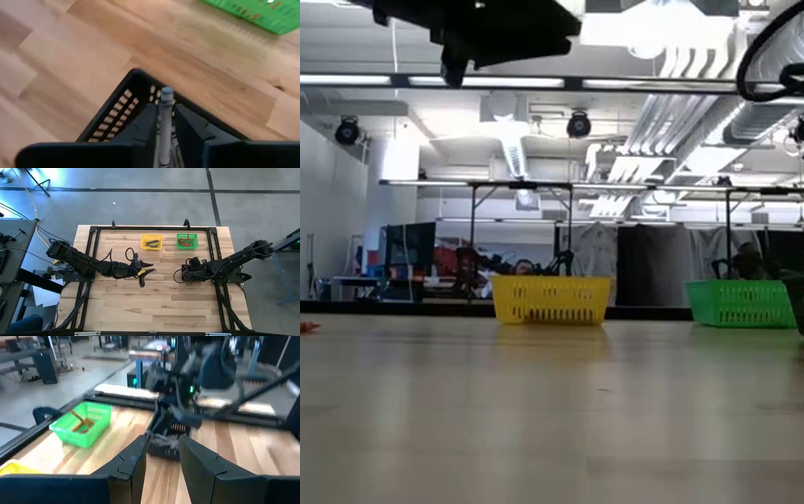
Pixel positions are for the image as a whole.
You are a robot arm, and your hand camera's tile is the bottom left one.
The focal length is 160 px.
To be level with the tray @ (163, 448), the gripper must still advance 0.235 m.
